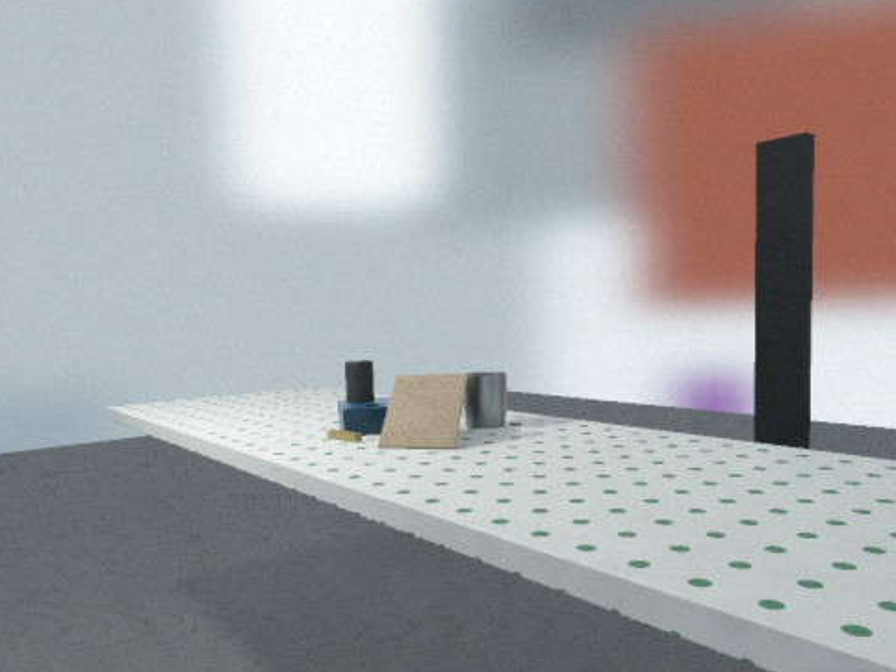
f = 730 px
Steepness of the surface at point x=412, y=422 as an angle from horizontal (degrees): 43
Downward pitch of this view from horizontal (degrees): 2
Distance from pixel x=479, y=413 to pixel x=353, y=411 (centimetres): 20
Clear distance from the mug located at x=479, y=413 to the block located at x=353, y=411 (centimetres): 10
